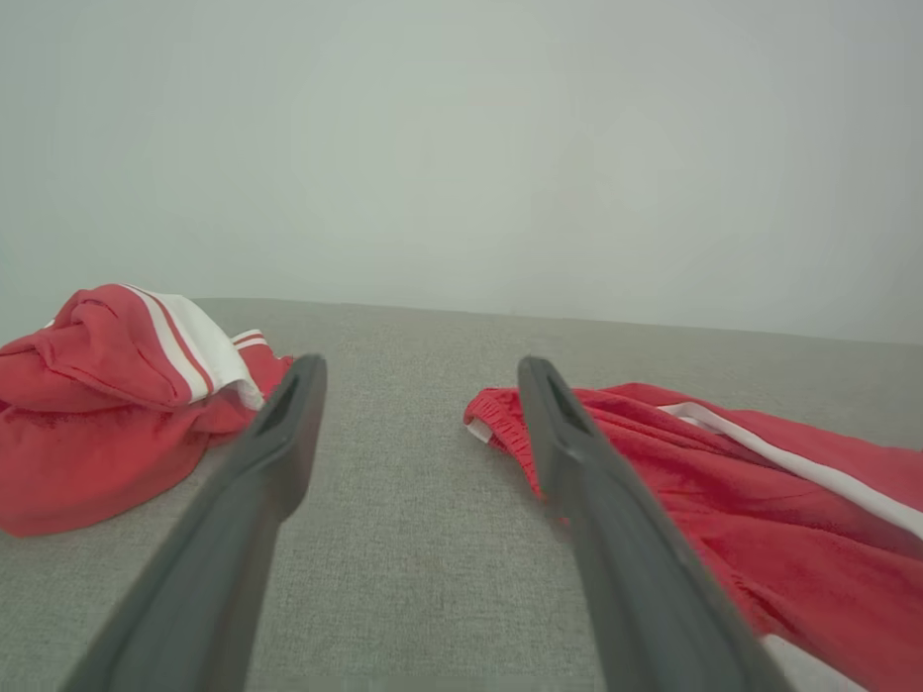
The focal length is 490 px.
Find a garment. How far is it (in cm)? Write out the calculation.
Location: (80, 421)
Endpoints: (38, 330), (146, 499)
Span in the image = √((146 - 38)² + (499 - 330)²) = 201 px
Real span ≈ 10.0 cm
Depth = focal length × real span / span in the image = 490 × 10.0 / 201 = 24.4 cm
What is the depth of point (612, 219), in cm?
63.0
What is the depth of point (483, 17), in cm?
53.7
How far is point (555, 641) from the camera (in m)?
0.204
